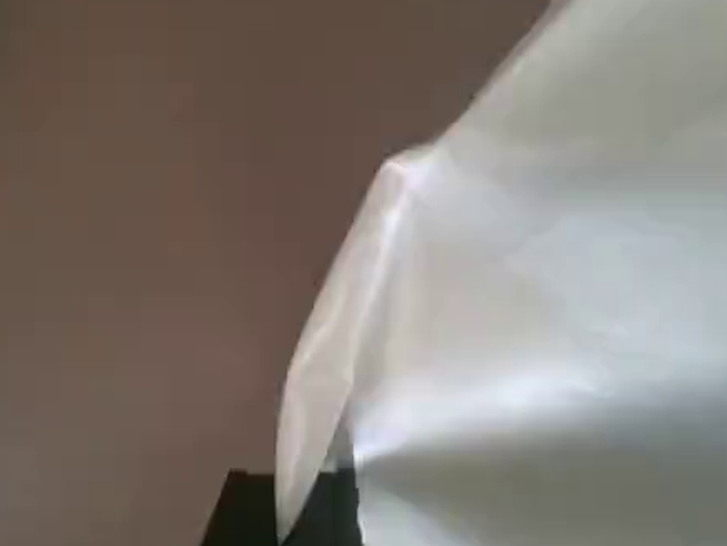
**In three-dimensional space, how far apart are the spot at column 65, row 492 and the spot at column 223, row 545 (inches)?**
~8.5 in

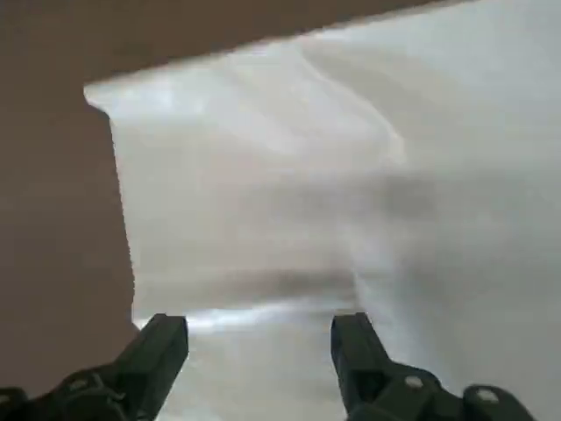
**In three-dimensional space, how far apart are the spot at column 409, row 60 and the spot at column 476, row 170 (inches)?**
~3.2 in

